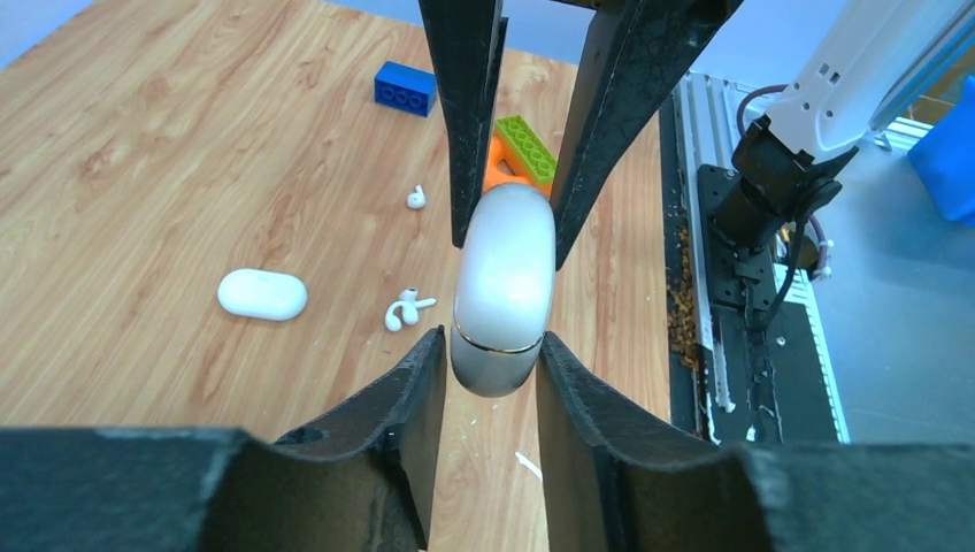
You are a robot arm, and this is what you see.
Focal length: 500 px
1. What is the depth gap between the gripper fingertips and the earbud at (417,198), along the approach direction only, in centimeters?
28.9 centimeters.
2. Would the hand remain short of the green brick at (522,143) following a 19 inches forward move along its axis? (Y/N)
N.
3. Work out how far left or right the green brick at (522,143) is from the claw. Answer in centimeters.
Right: 2.8 centimeters.
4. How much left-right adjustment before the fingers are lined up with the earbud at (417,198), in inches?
Left: 3.0 inches.
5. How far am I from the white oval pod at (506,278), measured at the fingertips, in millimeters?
47 millimeters.
